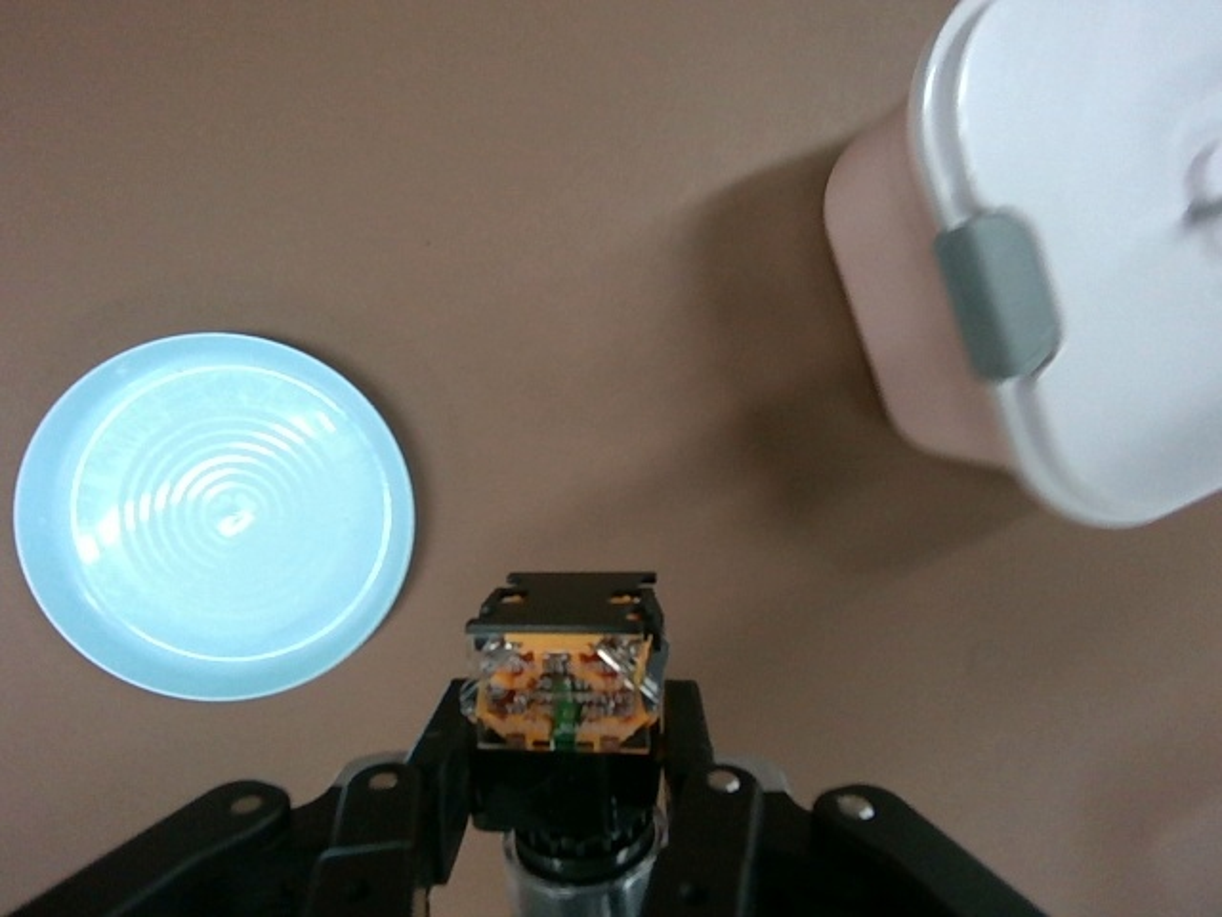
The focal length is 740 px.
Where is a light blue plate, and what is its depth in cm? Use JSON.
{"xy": [214, 507], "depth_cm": 37.8}
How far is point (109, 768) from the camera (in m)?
0.383
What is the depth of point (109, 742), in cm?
38.2
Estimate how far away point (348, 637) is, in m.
0.388
